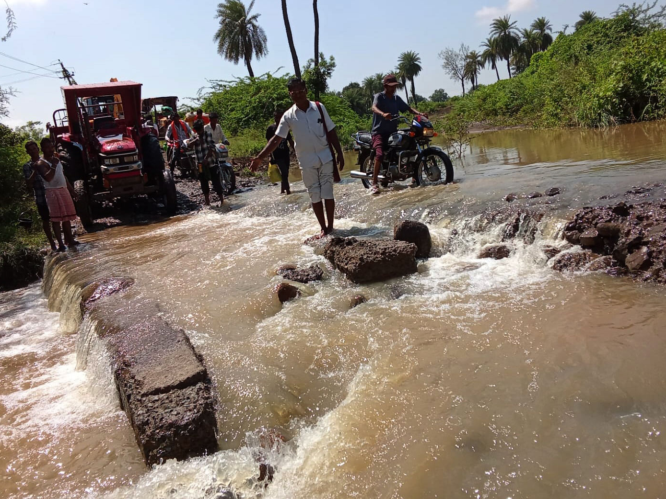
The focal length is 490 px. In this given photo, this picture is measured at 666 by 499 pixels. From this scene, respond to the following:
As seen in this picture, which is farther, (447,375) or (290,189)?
(290,189)

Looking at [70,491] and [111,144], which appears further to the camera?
[111,144]

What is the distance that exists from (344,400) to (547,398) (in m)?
1.07

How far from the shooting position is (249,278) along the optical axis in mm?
5000

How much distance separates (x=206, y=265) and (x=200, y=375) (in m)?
2.98

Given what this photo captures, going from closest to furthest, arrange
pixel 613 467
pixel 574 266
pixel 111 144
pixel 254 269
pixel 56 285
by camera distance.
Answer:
1. pixel 613 467
2. pixel 574 266
3. pixel 254 269
4. pixel 56 285
5. pixel 111 144

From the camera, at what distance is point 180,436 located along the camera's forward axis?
8.12 ft

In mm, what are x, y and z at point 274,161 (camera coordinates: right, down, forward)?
(-1164, -1768, 9777)

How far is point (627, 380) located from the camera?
2.44 meters

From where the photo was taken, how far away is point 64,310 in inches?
218

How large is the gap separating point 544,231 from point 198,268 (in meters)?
3.79

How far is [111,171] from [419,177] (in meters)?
5.49

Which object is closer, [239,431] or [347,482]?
[347,482]

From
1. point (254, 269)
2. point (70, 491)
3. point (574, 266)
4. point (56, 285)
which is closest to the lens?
point (70, 491)

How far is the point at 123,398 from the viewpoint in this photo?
300cm

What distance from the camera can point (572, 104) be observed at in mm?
17055

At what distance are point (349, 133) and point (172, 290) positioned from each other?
18.2 meters

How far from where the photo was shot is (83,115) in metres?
9.32

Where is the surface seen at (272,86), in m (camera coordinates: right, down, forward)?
(-2.84, -7.63, 22.72)

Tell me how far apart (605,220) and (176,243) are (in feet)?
18.1

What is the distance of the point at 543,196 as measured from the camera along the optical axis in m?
5.62

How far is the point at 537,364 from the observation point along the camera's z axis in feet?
8.94

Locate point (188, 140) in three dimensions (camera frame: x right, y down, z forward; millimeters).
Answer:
(-3243, -2445, 10947)
